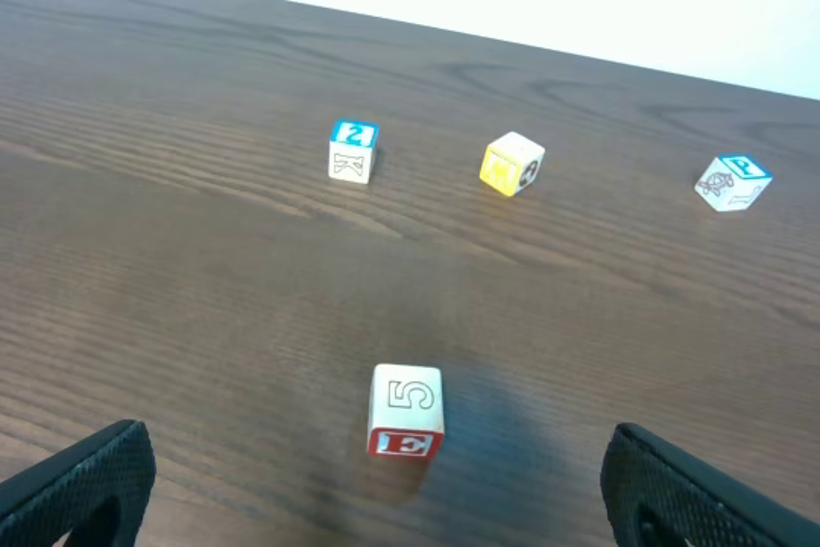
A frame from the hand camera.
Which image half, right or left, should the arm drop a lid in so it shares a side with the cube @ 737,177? Right
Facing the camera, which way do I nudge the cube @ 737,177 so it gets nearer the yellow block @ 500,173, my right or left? Right
